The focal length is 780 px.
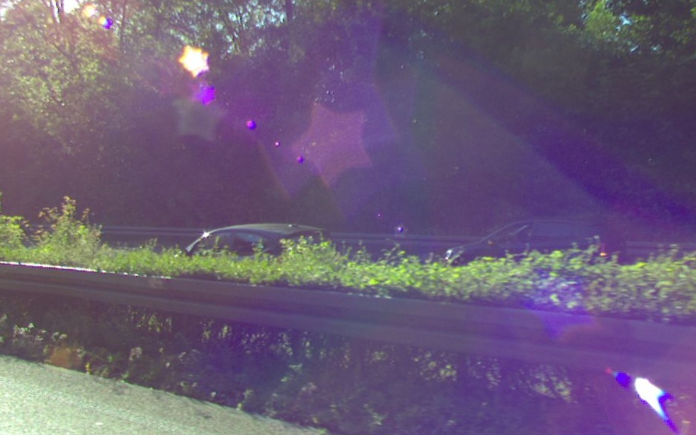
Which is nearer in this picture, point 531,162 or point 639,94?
point 639,94

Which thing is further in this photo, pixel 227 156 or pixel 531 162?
pixel 227 156

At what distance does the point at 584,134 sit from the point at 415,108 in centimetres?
503

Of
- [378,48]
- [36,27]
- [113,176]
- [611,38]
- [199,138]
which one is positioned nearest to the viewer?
[611,38]

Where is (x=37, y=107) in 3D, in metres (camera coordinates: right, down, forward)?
(-19.17, -6.62, 48.00)

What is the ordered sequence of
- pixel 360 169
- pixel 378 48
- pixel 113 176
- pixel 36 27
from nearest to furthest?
pixel 378 48 → pixel 360 169 → pixel 113 176 → pixel 36 27

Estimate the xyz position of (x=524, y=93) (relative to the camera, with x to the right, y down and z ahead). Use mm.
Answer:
(6165, -4230, 27171)

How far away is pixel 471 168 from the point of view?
24.8 metres

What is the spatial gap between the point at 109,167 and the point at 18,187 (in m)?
8.99

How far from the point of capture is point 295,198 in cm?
2871

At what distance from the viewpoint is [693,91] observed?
20.0 m

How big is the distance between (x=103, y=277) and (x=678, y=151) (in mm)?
17339

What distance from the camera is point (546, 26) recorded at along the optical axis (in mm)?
26449

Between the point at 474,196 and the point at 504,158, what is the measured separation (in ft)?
5.11

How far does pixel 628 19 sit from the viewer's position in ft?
73.6

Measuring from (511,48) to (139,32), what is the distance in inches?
1226

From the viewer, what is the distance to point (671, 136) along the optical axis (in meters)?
20.3

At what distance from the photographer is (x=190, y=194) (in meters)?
32.4

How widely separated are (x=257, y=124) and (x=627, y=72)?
510 inches

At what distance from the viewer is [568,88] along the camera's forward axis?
22054 mm

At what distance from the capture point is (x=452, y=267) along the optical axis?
5.49m

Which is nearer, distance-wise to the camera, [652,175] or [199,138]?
[652,175]

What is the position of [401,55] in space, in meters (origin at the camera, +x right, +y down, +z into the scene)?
(1.73, -5.11, 25.06)
